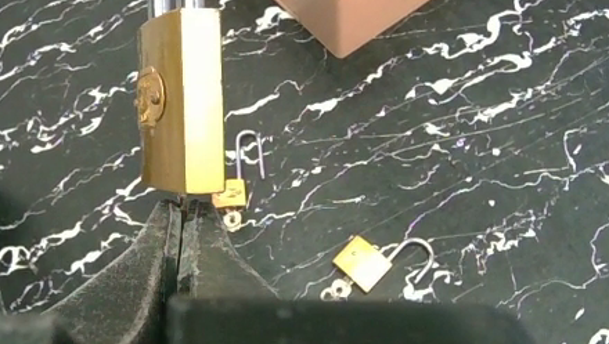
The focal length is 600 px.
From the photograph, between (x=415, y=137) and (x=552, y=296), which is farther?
(x=415, y=137)

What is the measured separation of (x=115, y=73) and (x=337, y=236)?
11.44 inches

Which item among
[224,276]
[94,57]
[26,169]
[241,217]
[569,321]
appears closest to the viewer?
[224,276]

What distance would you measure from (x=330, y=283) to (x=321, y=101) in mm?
177

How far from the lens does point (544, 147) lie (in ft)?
1.783

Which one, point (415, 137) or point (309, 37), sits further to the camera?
point (309, 37)

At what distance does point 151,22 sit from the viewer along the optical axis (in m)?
0.131

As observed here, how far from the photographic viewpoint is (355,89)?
22.91 inches

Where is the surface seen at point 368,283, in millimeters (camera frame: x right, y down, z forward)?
(48, 88, 489)

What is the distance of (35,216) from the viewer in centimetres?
54.1

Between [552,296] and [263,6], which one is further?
[263,6]

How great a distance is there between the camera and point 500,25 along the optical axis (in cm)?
60.5

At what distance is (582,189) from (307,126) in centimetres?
23.2

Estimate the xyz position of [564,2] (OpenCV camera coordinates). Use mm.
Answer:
(247, -166, 612)

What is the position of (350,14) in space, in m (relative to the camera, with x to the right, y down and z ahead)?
(0.040, -0.144, 0.552)

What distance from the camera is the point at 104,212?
0.539m

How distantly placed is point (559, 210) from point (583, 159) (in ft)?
0.173

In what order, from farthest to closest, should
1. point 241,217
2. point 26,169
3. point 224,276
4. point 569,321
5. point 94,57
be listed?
point 94,57 → point 26,169 → point 241,217 → point 569,321 → point 224,276

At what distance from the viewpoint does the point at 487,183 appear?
531mm

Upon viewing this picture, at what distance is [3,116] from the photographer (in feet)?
1.955

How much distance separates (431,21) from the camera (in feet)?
2.008

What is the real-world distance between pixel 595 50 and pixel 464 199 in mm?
198
